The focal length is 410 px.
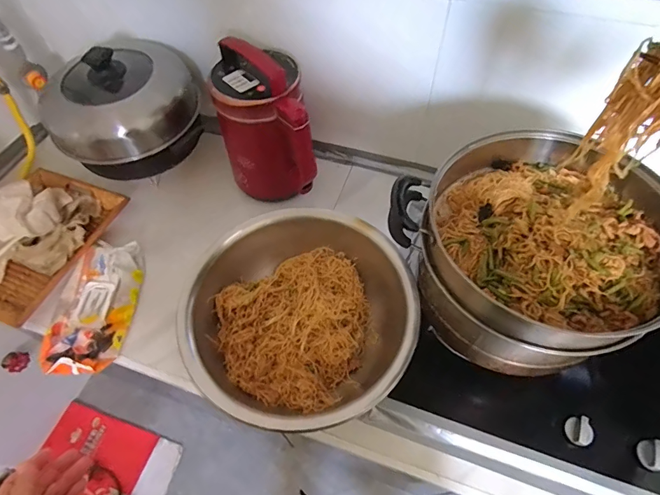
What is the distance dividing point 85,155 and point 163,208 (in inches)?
7.34

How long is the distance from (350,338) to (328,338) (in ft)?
0.131

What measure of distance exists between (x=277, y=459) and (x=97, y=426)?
658mm

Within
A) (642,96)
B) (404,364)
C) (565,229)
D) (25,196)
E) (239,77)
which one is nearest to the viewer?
(642,96)

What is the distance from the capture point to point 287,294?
2.405 ft

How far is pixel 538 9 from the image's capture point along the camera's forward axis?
0.606 meters

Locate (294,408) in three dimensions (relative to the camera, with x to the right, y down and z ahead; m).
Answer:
(-0.056, 0.255, 0.643)

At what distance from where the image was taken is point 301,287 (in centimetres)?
72.6

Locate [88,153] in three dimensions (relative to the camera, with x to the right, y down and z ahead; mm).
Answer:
(-469, -182, 789)

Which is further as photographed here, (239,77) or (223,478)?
(223,478)

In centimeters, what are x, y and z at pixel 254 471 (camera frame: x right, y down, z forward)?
(-25.2, 74.8, 135.4)

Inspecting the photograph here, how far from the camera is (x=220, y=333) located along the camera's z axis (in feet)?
2.297

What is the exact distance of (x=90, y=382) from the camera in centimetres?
147.8

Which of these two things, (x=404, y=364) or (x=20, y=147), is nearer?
(x=404, y=364)

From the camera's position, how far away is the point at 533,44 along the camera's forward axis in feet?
2.131

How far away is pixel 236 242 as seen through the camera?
0.742 meters

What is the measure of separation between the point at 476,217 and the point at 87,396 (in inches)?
60.10

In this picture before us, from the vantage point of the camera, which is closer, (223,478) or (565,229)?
(565,229)

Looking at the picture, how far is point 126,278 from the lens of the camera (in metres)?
0.798

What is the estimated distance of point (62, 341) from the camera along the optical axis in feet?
2.362

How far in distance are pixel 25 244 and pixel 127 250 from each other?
0.619ft

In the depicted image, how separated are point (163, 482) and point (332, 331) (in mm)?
1041

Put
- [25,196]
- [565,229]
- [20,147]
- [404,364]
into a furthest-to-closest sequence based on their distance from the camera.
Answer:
[20,147], [25,196], [404,364], [565,229]
